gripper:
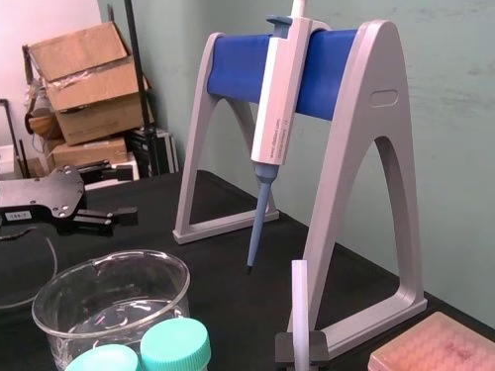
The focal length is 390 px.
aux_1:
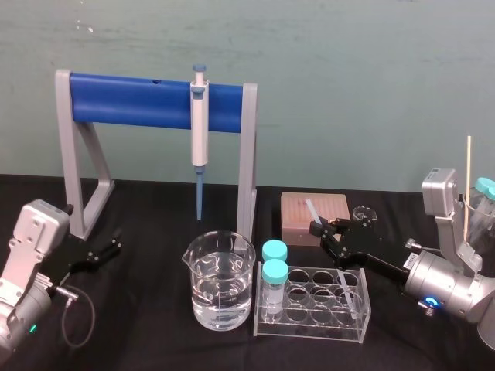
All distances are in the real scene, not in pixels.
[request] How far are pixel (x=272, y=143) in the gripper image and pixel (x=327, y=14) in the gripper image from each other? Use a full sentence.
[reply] The distance from pixel (x=272, y=143) in the gripper image to pixel (x=327, y=14) in the gripper image is 60.2 cm.
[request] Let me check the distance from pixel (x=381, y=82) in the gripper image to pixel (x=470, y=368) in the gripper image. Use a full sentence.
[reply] From pixel (x=381, y=82) in the gripper image to pixel (x=470, y=368) in the gripper image it is 20.5 cm.
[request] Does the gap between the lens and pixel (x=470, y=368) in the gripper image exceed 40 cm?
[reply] no
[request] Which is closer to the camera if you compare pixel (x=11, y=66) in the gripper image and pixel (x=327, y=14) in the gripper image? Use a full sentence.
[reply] Of pixel (x=11, y=66) in the gripper image and pixel (x=327, y=14) in the gripper image, the one in front from the camera's view is pixel (x=327, y=14) in the gripper image.
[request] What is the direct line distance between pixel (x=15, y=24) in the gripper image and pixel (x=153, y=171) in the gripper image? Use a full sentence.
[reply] Pixel (x=15, y=24) in the gripper image and pixel (x=153, y=171) in the gripper image are 165.6 cm apart.
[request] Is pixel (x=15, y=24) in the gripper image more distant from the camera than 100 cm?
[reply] yes
